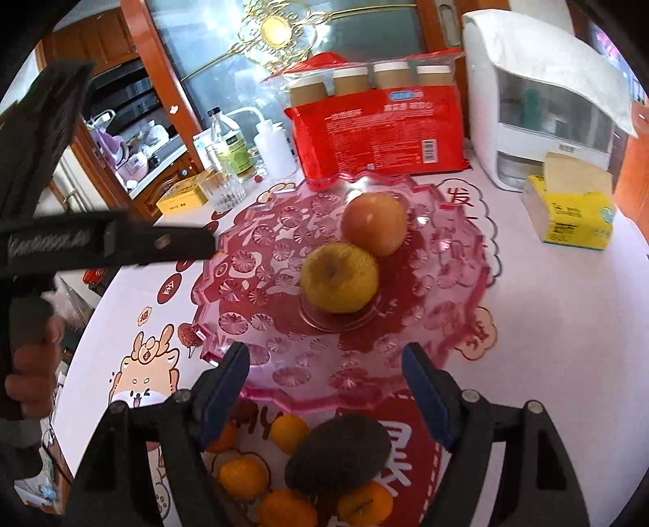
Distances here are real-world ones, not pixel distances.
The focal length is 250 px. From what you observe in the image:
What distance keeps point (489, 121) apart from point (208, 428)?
0.417 meters

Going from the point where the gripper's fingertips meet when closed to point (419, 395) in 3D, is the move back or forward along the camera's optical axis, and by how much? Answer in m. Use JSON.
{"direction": "back", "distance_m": 0.044}

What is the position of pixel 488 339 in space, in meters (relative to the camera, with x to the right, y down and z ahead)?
(0.153, 0.057, 0.190)

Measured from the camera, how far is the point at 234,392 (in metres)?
0.083

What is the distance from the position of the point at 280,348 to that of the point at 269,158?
1.323 ft

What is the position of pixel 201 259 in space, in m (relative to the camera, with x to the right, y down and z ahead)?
(-0.065, -0.010, 0.119)

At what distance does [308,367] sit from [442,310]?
116 mm

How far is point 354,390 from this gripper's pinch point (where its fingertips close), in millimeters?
40

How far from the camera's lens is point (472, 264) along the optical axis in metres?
0.173

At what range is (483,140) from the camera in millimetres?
286

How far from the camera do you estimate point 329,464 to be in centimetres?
12.4

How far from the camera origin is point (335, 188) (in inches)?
11.89

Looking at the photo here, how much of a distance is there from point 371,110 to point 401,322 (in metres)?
0.297

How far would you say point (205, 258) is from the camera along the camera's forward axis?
12.1 cm

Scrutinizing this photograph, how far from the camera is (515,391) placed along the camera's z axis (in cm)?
15.2

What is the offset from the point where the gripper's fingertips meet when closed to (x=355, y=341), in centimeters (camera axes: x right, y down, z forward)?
(2.7, 2.2, 9.4)

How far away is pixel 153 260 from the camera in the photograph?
9.0 centimetres

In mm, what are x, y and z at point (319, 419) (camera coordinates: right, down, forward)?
(-5, 122, 191)

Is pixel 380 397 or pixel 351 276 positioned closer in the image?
pixel 380 397

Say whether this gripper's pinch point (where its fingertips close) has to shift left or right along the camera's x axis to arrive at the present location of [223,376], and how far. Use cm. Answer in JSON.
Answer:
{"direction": "left", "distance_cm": 3.9}

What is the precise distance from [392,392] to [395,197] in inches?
8.54

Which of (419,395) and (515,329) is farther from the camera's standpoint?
(515,329)

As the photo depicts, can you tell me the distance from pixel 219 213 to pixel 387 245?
38.1 cm

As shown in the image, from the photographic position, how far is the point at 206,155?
57.0 cm

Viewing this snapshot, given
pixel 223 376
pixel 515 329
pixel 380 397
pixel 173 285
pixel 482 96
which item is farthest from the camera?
pixel 173 285

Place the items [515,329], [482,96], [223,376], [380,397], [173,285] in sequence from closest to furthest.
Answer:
[223,376] → [380,397] → [515,329] → [482,96] → [173,285]

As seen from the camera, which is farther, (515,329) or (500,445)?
(515,329)
